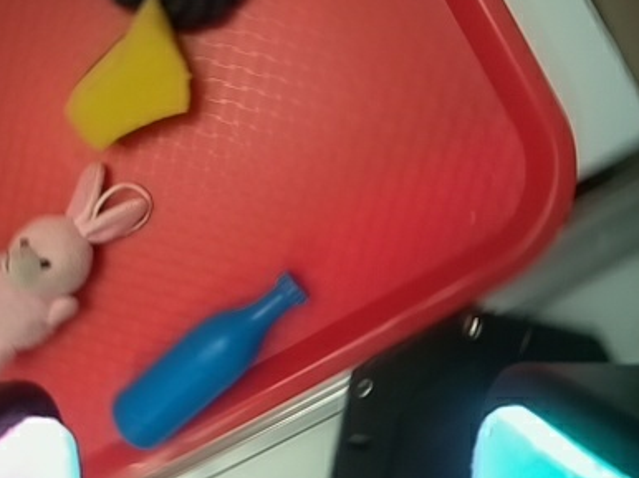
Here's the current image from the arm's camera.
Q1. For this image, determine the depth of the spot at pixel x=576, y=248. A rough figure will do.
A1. about 0.28 meters

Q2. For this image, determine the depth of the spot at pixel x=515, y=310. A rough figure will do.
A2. about 0.28 meters

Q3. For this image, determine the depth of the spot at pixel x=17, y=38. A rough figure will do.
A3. about 0.25 meters

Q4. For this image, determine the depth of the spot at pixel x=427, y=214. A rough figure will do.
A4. about 0.27 meters

